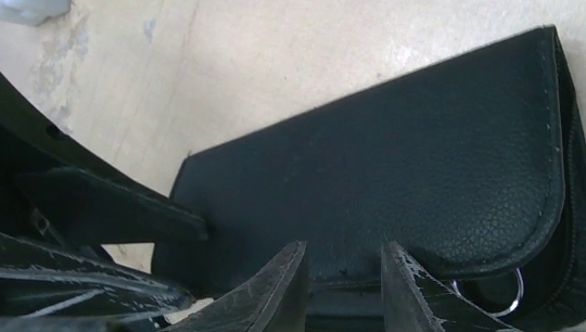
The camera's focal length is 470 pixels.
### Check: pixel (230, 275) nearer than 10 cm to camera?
No.

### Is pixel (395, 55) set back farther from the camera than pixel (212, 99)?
No.

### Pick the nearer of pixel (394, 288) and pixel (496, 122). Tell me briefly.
Of pixel (394, 288) and pixel (496, 122), the one in front from the camera's view is pixel (394, 288).

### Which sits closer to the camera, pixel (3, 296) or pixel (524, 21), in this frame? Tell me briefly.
Of pixel (3, 296) and pixel (524, 21), the shallower in depth is pixel (524, 21).

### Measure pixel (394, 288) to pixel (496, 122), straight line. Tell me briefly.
Pixel (394, 288) and pixel (496, 122) sit about 7.2 cm from each other.

